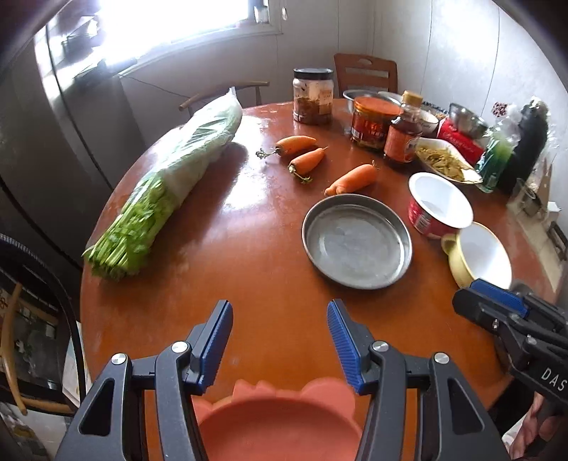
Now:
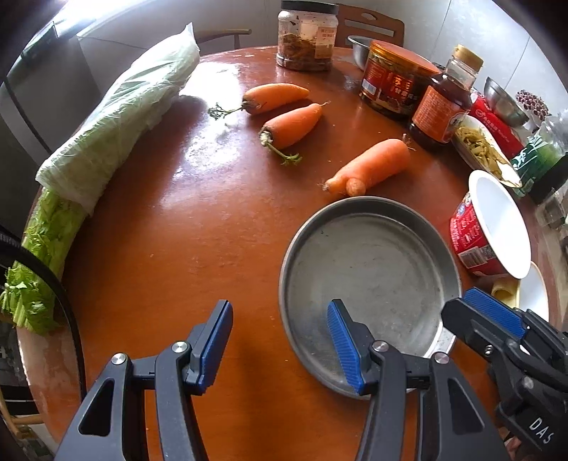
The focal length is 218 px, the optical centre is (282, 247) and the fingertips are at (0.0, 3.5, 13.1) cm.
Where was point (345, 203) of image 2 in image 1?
[334, 197]
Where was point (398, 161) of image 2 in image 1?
[368, 176]
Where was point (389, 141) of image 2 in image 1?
[363, 165]
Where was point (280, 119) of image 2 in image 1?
[299, 158]
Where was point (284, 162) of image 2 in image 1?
[302, 182]
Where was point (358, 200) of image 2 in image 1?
[339, 196]
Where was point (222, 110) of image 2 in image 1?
[264, 153]
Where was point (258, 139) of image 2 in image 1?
[287, 170]
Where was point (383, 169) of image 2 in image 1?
[357, 181]
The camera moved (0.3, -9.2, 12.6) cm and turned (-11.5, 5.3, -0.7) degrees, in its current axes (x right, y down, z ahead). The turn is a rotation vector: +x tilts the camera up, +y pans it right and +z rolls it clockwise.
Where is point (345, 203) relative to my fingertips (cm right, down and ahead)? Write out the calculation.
Match in image 1: (334, 197)
Lens distortion: small
Corrected for the turn = (334, 197) rotated by (11.5, -5.3, 0.7) degrees = (317, 150)
Shift in y = 150 - 203 = -53 px
Pixels from centre = 150 - 247 = -97 px
Depth = (focal length × move down - pixels from centre × move ahead) / shift = (218 × (-9.2) - (-97) × 12.6) / (-53) = (-2005.6 - (-1222.2)) / (-53) = -783.4 / (-53) = 14.8 cm
Right of the camera ≈ 4.5 cm
Down from the camera ≈ -3.2 cm
Offset = (right, down, depth) - fingertips = (4.5, -3.2, 14.8) - (0.0, 3.5, 13.1) = (4.5, -6.7, 1.7) cm
Would the fingertips close on that exact spot? no
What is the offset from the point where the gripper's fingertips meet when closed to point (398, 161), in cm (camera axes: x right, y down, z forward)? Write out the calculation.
Match in image 1: (368, 176)
Lens distortion: too large to triangulate
Depth ≈ 16.3 cm
Right of the camera ≈ 10.4 cm
Down from the camera ≈ -7.7 cm
Offset = (right, down, depth) - fingertips = (10.4, -7.7, 16.3) - (0.0, 3.5, 13.1) = (10.4, -11.2, 3.2) cm
Would the fingertips close on that exact spot? no
